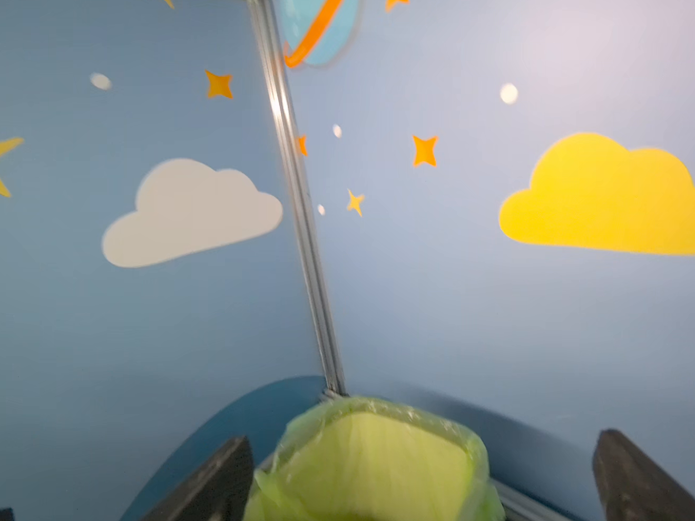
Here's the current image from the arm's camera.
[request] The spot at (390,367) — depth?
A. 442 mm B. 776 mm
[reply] B. 776 mm
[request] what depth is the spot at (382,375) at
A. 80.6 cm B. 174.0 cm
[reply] A. 80.6 cm
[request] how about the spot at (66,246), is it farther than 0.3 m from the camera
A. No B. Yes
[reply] B. Yes
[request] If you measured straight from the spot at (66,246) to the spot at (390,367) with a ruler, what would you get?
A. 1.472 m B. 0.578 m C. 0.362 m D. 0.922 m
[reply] B. 0.578 m
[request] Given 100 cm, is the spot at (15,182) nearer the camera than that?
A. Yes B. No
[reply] A. Yes
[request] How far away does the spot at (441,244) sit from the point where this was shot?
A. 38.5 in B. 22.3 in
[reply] B. 22.3 in
